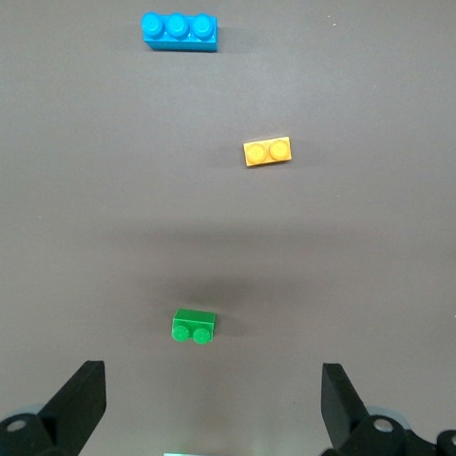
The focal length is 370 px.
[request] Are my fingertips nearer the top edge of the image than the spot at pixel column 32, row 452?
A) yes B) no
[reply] A
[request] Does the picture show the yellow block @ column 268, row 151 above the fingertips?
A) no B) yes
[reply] B
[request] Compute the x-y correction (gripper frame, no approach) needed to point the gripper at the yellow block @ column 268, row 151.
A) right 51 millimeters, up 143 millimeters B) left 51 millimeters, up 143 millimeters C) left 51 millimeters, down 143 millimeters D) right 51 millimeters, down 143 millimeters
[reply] A
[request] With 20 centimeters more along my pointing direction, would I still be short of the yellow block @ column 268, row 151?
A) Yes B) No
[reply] A
